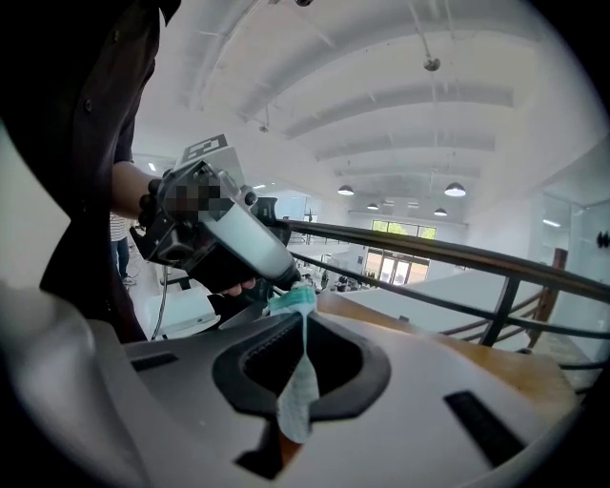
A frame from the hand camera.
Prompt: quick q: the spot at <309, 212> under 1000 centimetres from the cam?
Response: yes

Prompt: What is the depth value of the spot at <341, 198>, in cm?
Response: 673.6 centimetres

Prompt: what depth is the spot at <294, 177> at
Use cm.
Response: 496.2 centimetres

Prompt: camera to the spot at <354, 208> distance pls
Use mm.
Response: 6611 millimetres

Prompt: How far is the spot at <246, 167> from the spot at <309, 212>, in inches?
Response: 126.0 inches

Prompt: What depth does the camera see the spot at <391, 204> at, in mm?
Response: 5573 millimetres

